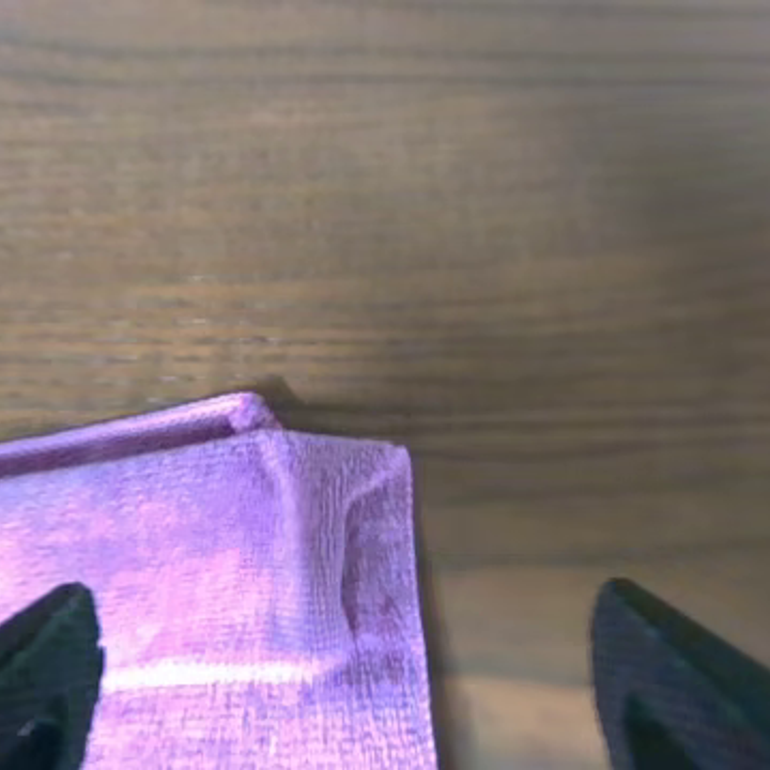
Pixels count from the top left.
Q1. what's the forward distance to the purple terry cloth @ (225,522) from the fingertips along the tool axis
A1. Approximately 3.1 in

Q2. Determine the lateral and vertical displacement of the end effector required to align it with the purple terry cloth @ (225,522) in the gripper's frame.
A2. 1.2 in left and 1.5 in down

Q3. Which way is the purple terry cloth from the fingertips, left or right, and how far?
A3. 1.2 in left

